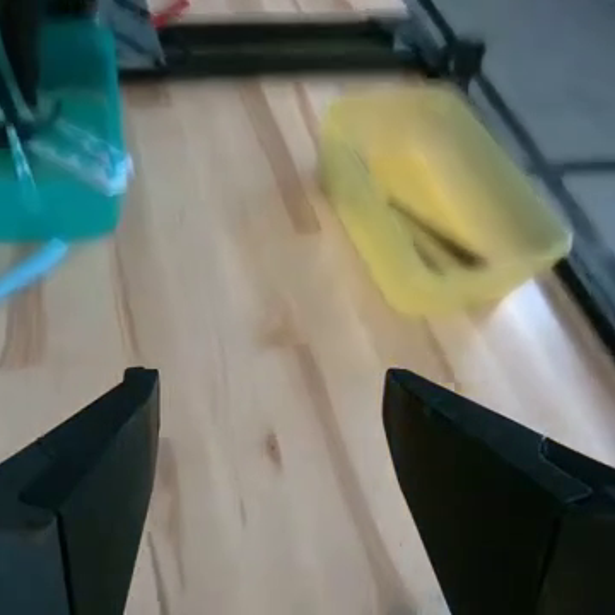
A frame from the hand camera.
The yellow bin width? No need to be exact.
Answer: Around 14 centimetres
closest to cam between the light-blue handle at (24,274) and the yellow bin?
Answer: The light-blue handle
